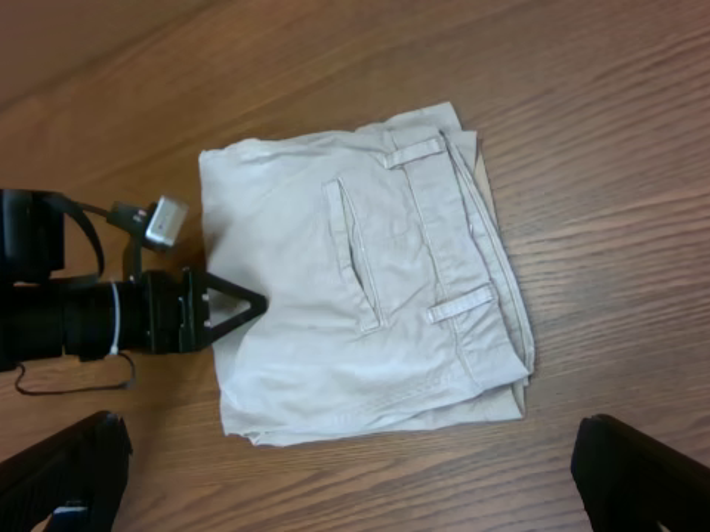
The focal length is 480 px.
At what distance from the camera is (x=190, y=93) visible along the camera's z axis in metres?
0.557

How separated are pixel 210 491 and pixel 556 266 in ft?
1.269

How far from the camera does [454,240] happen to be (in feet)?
1.313

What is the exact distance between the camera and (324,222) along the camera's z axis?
43.9 centimetres

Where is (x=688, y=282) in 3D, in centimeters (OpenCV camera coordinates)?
(25.1, 1.3, 36.0)

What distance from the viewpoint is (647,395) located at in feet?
1.175

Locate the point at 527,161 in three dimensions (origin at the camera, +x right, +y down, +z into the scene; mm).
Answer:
(149, -90, 414)

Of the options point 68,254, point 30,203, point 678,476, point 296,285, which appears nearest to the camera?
point 678,476

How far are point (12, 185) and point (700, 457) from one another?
2.663ft

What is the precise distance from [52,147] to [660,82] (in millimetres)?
691

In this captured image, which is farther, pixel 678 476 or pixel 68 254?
pixel 68 254

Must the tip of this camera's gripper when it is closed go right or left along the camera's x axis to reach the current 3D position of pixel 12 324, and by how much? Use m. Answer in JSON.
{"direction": "left", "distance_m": 0.226}

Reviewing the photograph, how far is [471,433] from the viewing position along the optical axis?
397 mm

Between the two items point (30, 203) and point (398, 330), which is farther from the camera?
point (398, 330)

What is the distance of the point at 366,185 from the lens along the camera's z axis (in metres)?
0.435

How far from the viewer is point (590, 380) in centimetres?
37.3

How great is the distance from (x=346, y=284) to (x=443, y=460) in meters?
0.168

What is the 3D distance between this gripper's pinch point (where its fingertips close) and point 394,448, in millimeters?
346

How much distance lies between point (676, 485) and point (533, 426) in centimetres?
34.3

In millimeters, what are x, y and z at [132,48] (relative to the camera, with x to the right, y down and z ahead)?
(-282, -277, 601)

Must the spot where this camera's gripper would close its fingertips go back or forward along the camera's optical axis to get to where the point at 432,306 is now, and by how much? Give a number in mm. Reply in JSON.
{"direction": "forward", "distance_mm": 293}

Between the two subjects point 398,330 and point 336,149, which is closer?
point 398,330

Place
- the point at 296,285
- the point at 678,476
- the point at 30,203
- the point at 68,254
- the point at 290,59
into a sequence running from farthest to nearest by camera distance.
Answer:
the point at 68,254 > the point at 290,59 > the point at 296,285 > the point at 30,203 > the point at 678,476

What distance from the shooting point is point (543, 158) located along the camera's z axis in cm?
41.0

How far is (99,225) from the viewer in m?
0.576

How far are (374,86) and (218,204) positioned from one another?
0.196 m

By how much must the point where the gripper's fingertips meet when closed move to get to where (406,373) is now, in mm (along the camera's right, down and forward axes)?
(42, 51, 290)
